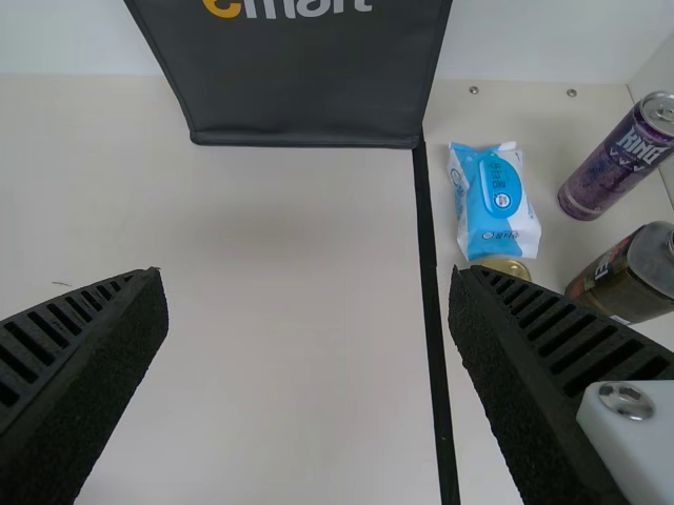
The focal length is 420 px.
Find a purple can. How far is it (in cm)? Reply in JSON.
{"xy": [637, 146], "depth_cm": 38.5}
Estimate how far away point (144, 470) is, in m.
0.381
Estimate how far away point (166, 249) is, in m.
0.477
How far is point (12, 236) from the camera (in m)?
0.482
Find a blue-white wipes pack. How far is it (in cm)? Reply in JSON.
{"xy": [497, 218], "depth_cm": 44.5}
